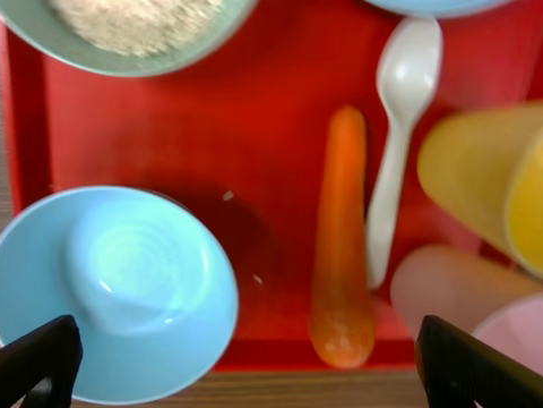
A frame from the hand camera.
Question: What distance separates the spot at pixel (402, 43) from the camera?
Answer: The spot at pixel (402, 43) appears at a camera distance of 0.195 m.

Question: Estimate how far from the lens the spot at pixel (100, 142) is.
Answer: The camera sees the spot at pixel (100, 142) at a depth of 0.195 m.

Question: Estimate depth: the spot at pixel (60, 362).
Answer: The depth of the spot at pixel (60, 362) is 0.083 m.

